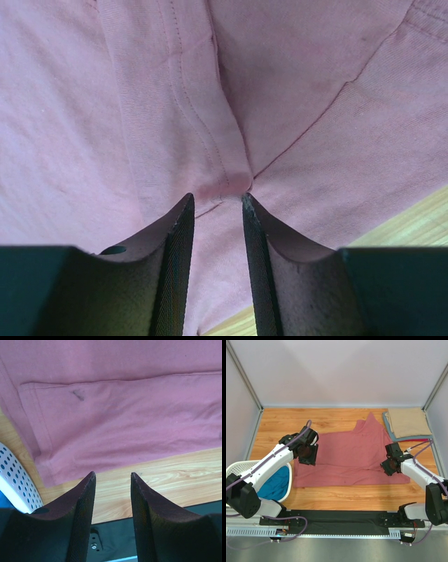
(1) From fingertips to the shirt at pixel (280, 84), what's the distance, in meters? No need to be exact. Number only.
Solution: 0.07
